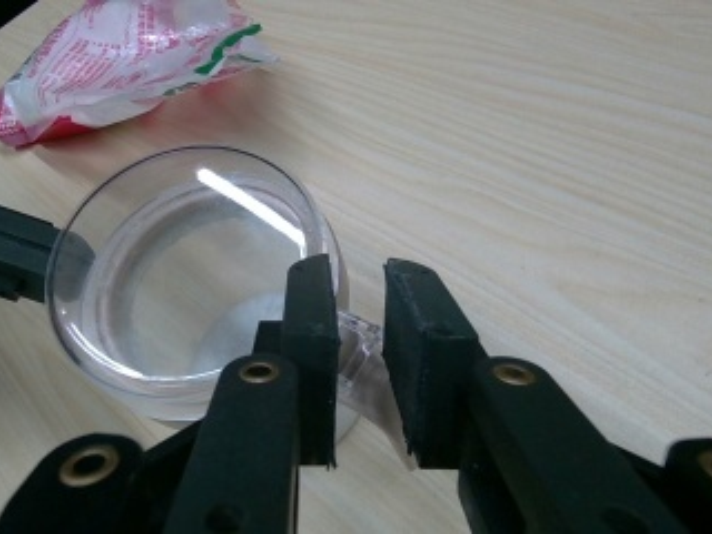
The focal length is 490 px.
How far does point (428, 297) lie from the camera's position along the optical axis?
0.289 ft

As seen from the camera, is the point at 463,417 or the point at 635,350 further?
the point at 635,350

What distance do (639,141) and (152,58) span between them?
273mm

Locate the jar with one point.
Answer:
[190, 277]

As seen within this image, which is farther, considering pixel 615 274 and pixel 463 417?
pixel 615 274

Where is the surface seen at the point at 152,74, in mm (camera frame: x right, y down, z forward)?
(-112, -106, 256)

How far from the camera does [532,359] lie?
20.8cm

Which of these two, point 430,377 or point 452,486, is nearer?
point 430,377

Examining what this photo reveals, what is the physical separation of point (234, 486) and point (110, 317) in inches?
3.87

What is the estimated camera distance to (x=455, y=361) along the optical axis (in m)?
0.076

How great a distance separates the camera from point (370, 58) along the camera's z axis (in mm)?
313

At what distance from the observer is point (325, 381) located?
7.5cm

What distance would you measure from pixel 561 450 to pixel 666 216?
0.216m

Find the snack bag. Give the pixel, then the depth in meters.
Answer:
(123, 56), 0.288 meters

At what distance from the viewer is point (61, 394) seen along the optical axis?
22.5 centimetres

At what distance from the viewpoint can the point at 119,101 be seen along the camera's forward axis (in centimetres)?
24.6

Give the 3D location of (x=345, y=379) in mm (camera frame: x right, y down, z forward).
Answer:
(-2, 22, 96)

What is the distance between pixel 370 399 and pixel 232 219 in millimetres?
79

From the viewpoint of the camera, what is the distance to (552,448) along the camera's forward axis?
0.188ft
